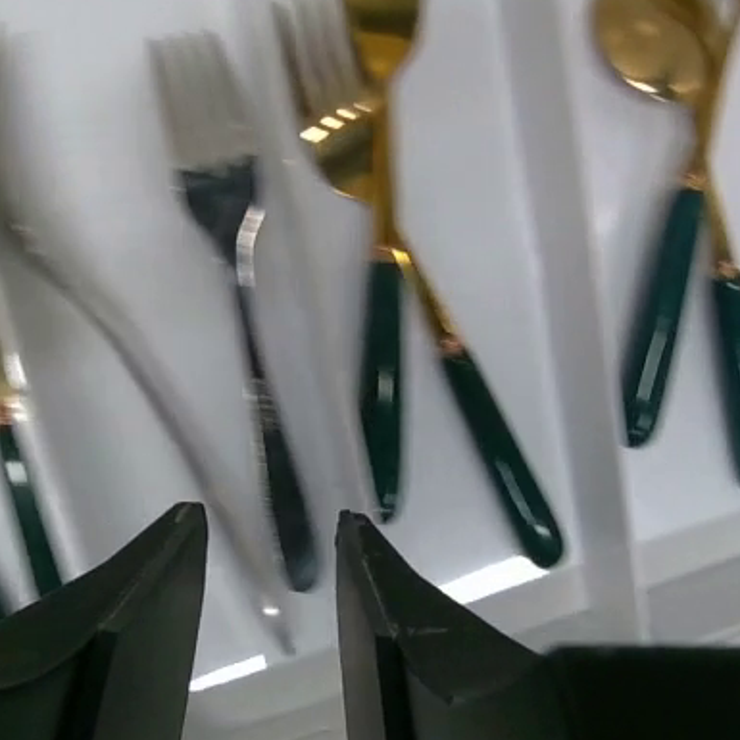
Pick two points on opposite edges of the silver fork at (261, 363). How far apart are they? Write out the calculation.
Actual span ≈ 16.5 cm
Endpoints: (189, 35), (311, 587)
Apparent span = √((311 − 189)² + (587 − 35)²) = 565 px
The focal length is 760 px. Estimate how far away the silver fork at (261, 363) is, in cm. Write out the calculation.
Depth = focal length × actual span / apparent span = 760 × 16.5 / 565 = 22.2 cm
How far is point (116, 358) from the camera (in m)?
0.22
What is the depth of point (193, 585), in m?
0.14
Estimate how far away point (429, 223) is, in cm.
23.1
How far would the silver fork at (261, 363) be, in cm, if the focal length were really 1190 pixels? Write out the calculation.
Depth = focal length × actual span / apparent span = 1190 × 16.5 / 565 = 34.8 cm
